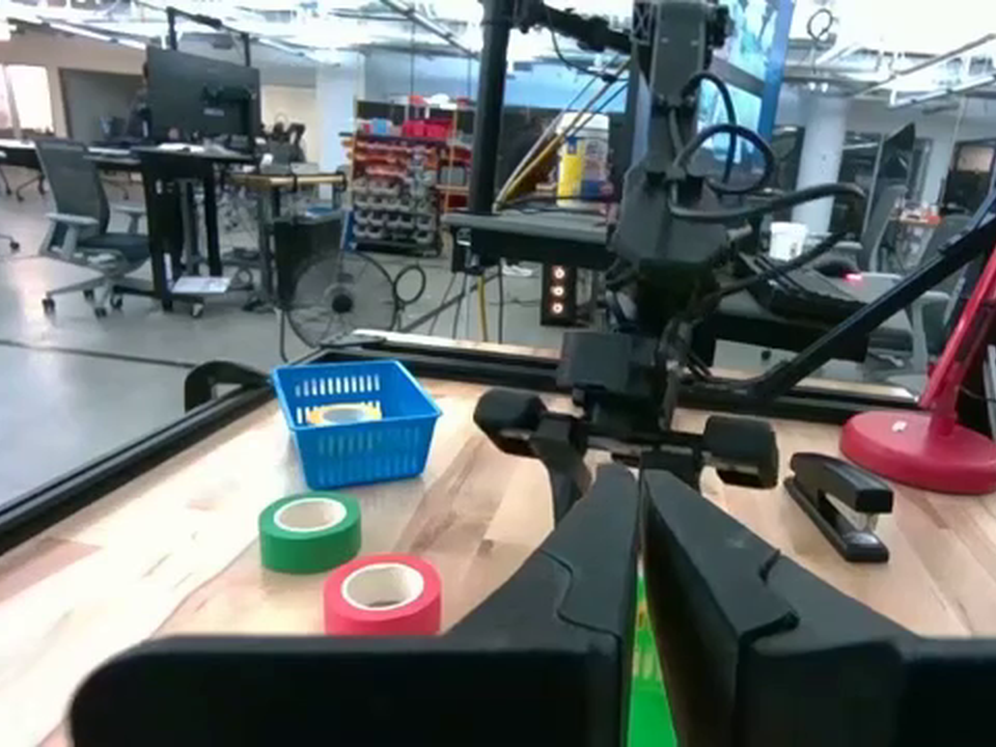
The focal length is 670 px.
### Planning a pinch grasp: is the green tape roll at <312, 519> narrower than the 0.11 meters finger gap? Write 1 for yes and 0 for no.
1

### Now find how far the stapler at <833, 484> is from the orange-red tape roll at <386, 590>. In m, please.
0.314 meters.

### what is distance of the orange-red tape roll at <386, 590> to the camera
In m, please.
0.375 meters.

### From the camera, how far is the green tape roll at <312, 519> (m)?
0.434 meters.

